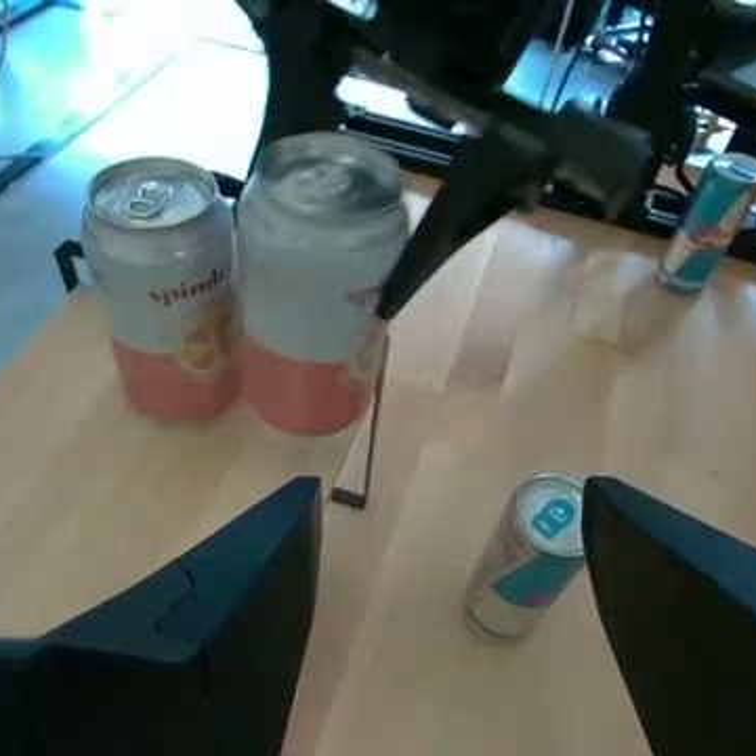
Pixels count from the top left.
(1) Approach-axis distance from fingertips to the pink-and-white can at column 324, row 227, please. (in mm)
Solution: The pink-and-white can at column 324, row 227 is 147 mm ahead.
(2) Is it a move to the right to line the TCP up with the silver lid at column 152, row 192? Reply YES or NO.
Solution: NO
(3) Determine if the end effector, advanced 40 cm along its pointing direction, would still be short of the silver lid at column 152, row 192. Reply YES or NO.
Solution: NO
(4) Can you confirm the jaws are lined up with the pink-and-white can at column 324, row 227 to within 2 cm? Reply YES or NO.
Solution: NO
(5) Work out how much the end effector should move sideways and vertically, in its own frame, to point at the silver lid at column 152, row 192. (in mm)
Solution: The in-plane displacement from the gripper axis to the silver lid at column 152, row 192 amounts to 110 mm left and 35 mm up.
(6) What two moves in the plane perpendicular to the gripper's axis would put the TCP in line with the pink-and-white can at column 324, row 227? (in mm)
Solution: Move the gripper 33 mm left and 26 mm up.
